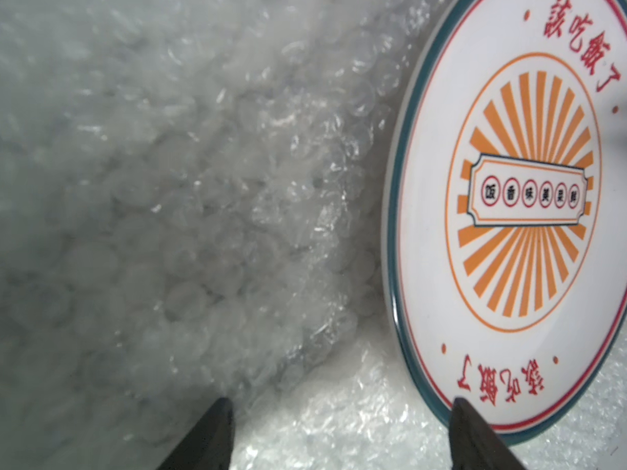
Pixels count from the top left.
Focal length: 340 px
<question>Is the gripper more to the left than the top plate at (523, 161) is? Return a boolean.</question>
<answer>true</answer>
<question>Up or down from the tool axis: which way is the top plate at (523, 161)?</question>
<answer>up</answer>
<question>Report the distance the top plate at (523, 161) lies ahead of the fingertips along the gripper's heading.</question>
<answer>7 cm</answer>
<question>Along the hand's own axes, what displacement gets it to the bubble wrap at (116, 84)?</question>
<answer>4 cm to the left; 8 cm up; 1 cm forward</answer>
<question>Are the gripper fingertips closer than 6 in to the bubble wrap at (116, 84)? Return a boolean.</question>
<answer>true</answer>
